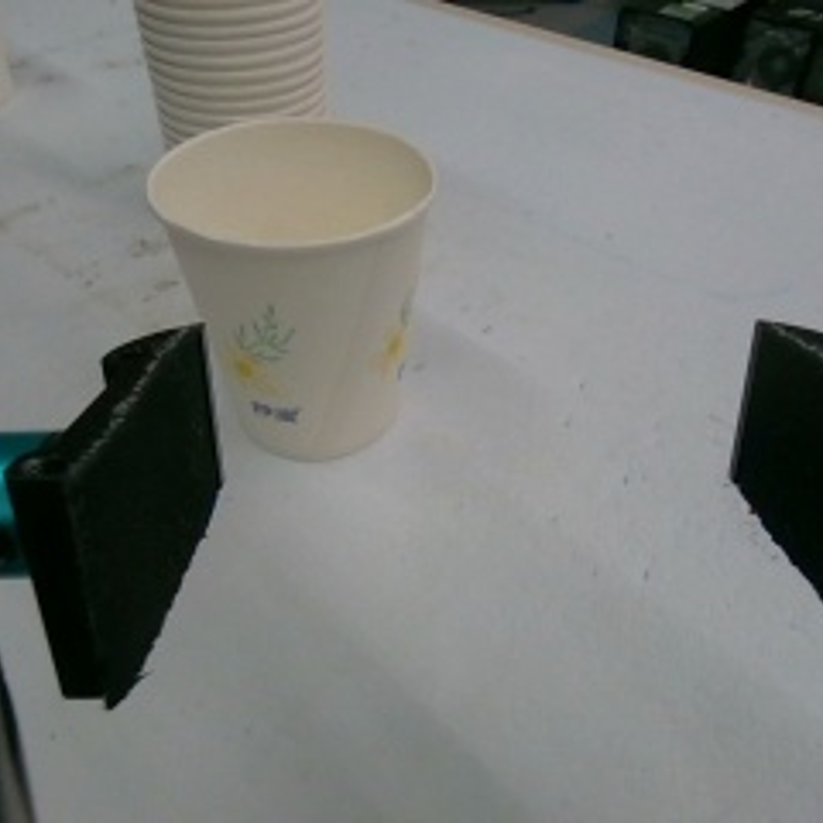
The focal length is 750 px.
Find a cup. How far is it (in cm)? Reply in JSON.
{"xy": [289, 197], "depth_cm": 22.5}
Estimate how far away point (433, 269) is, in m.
0.30
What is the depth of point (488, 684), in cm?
17.7
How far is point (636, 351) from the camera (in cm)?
26.7
